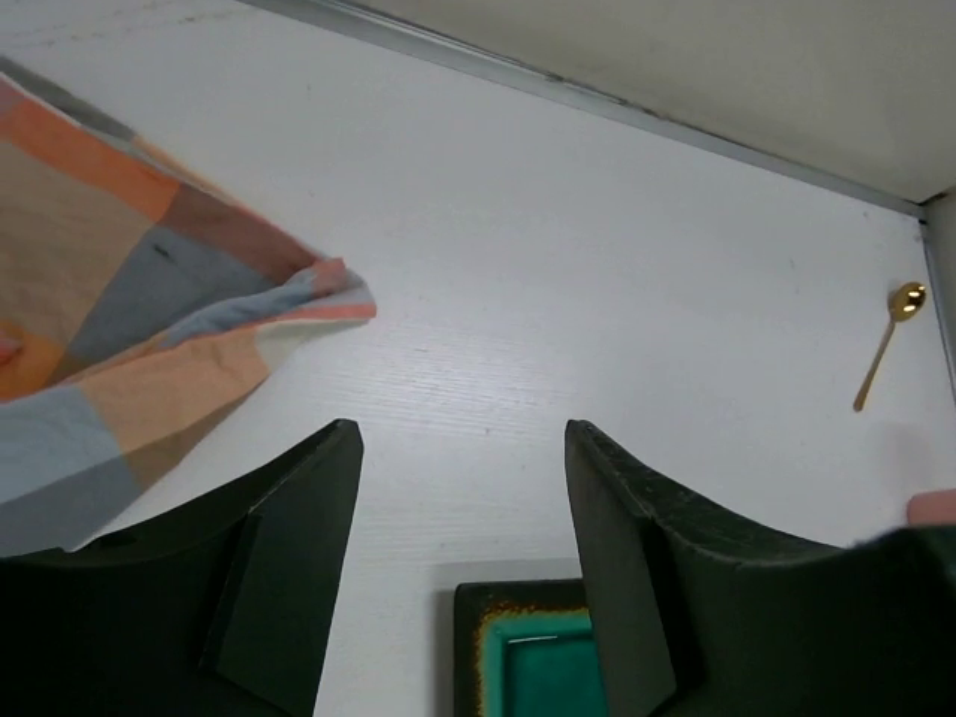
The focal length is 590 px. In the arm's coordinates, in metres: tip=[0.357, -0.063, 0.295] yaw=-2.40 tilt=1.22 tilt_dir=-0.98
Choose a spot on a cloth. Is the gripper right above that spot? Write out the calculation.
Cloth: at (154, 299)
Spot straight below the gripper: (312, 505)
Offset right in the picture ~ -0.112 m
Offset up in the picture ~ 0.123 m
Picture right, in the arm's axes = (cos(yaw), sin(yaw)) = (cos(-2.40), sin(-2.40)) = (-0.737, -0.675)
Picture up, in the arm's axes = (-sin(yaw), cos(yaw)) = (0.675, -0.737)
Move = offset right * picture right + offset up * picture up = -0.112 * (-0.737, -0.675) + 0.123 * (0.675, -0.737) = (0.166, -0.015) m
New position = tip + move = (0.357, -0.063) + (0.166, -0.015) = (0.523, -0.078) m
Length of the move = sqrt(0.166**2 + (-0.015)**2) = 0.167 m
Lined up (within 0.02 m)? 0.167 >= 0.02, so no
